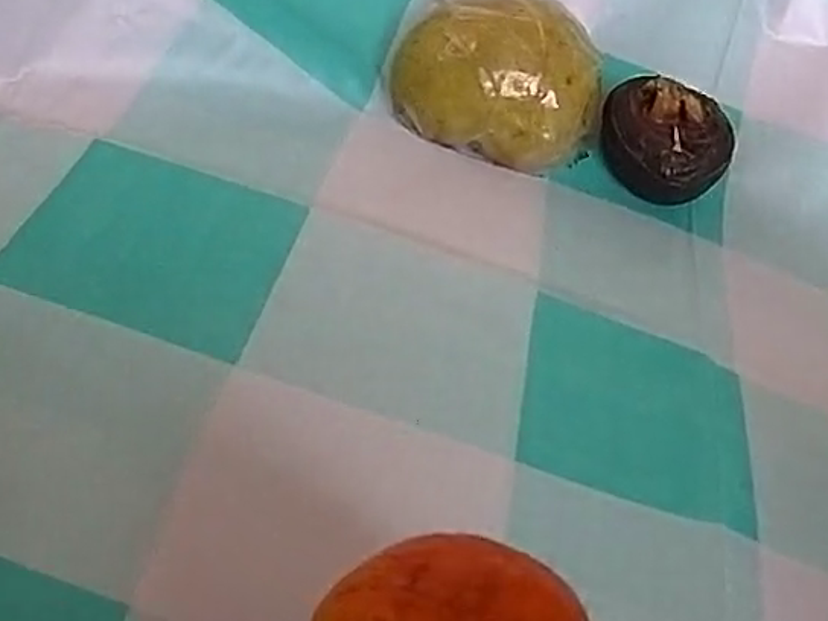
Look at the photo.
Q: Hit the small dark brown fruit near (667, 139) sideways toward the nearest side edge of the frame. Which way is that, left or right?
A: right
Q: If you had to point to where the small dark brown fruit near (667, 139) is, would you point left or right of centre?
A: right
